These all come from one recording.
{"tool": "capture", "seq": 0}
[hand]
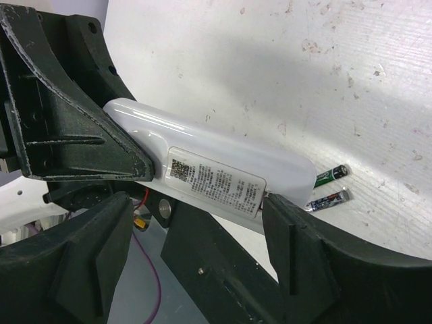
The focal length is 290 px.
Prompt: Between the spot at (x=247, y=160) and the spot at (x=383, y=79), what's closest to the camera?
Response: The spot at (x=247, y=160)

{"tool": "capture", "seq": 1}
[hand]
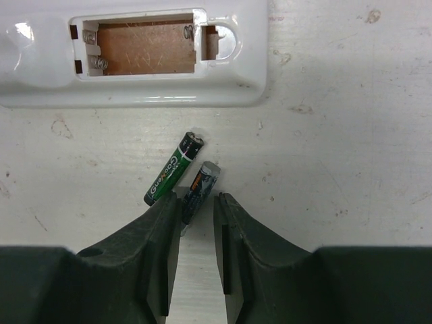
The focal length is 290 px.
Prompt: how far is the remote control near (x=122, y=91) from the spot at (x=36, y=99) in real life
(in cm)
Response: 4.3 centimeters

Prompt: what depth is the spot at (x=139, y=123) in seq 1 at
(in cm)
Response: 14.5 centimeters

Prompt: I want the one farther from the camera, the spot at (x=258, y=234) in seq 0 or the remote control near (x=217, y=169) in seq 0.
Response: The spot at (x=258, y=234) in seq 0

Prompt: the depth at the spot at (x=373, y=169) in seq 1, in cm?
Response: 13.7 centimeters

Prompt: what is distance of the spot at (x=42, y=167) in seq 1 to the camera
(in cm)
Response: 16.1 centimeters

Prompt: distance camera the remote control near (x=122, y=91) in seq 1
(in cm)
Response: 12.4 centimeters

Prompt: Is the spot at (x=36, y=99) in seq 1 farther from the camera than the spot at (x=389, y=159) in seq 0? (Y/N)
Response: N

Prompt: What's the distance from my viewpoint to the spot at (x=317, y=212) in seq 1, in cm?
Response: 14.7 centimeters

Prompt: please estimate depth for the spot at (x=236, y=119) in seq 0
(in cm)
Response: 34.4 centimeters

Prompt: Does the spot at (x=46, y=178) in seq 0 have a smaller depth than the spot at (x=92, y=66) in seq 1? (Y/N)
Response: N

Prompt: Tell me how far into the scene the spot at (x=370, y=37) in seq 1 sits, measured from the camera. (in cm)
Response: 12.1 centimeters

